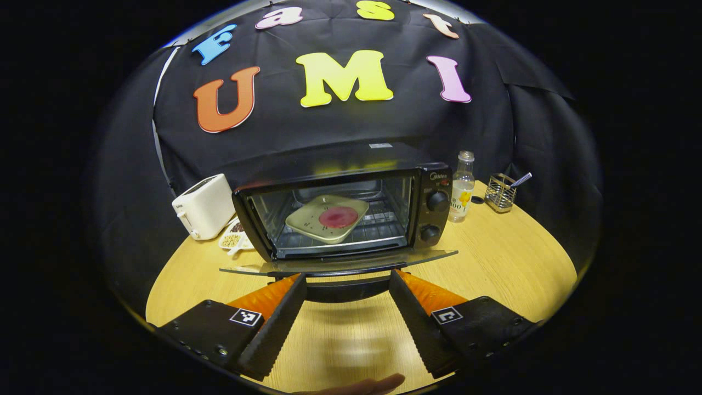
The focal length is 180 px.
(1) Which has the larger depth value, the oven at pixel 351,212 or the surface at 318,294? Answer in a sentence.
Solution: I'd go with the oven at pixel 351,212.
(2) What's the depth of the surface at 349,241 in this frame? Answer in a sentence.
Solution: It's about 30.8 centimetres away.
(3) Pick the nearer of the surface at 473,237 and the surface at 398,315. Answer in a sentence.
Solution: Pretty sure it's the surface at 398,315.
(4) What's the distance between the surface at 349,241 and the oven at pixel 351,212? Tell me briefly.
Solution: Somewhere around 7.9 centimetres.
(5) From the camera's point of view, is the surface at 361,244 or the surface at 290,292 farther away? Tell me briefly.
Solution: The surface at 361,244, by depth.
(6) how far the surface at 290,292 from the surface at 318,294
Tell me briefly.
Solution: About 3.9 centimetres, straight-line.
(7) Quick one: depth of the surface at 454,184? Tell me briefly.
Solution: Roughly 33.3 centimetres from the viewpoint.
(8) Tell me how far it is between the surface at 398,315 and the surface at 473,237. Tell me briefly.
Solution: Close to 25.6 centimetres.
